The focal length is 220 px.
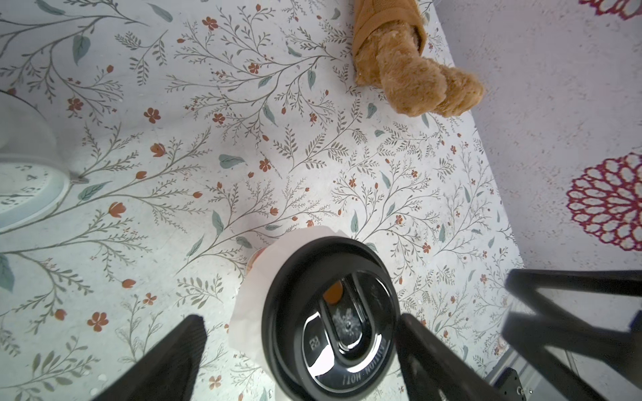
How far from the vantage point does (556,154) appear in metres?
0.453

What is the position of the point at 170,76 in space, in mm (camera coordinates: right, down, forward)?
(-161, -138, 270)

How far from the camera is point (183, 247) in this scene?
0.255m

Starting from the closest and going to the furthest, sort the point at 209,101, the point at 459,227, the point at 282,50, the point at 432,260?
the point at 209,101 < the point at 282,50 < the point at 432,260 < the point at 459,227

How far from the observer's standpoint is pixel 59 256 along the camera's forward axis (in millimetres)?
217

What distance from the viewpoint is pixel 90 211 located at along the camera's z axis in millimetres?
229

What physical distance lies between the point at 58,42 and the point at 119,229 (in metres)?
0.196

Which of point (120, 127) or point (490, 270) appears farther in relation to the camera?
point (490, 270)

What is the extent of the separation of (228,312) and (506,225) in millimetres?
564

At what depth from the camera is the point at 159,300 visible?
24.2 cm

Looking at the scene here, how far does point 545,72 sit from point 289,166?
1.756 feet

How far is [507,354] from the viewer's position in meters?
0.430

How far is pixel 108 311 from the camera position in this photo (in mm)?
225

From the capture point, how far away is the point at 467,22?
0.501m

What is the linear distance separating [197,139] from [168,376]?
0.830 ft

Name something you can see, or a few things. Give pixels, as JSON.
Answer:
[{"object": "black lid", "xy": [330, 312]}, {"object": "paper", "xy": [254, 299]}]

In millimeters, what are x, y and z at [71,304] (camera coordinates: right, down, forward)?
(-225, 96, 216)

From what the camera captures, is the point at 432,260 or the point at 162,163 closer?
the point at 162,163
